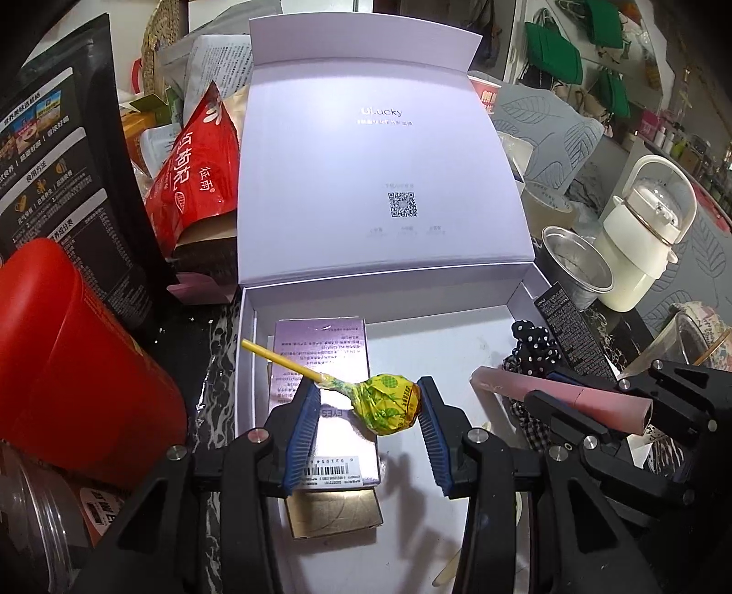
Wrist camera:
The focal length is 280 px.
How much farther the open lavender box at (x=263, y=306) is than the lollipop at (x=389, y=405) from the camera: 7.5 cm.
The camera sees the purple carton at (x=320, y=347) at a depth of 14.2 cm.
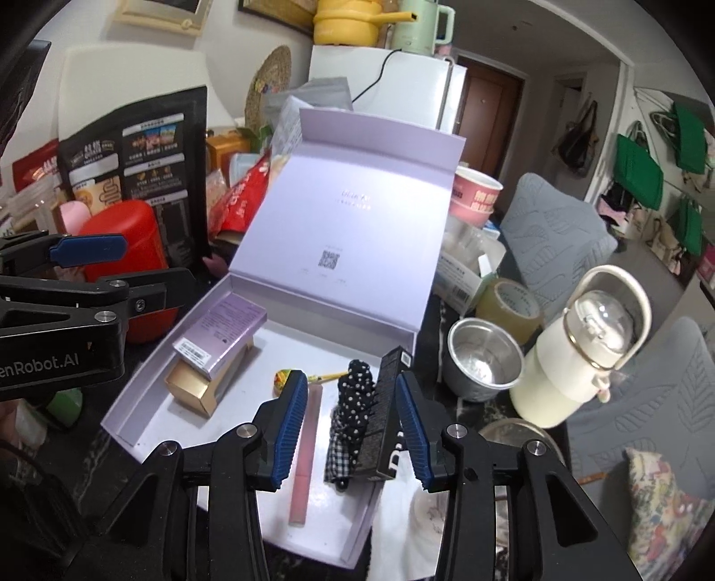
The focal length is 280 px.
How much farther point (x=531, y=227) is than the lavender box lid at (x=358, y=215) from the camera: 27.6 cm.
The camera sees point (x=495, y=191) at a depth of 34.4 cm.
